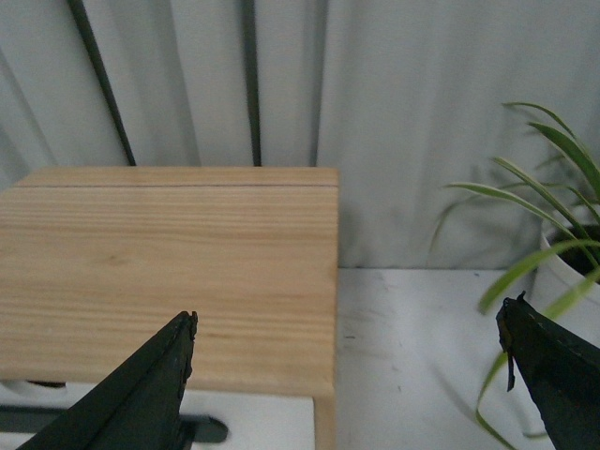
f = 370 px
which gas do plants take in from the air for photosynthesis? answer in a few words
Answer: carbon dioxide
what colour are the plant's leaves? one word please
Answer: green
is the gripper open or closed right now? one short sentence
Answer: the gripper is open.
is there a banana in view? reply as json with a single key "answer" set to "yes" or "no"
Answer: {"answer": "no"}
How far is the spot at pixel [202, 430] from me, looking through this camera?
Answer: About 21.9cm.
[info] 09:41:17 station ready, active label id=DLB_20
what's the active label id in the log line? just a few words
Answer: it's DLB_20
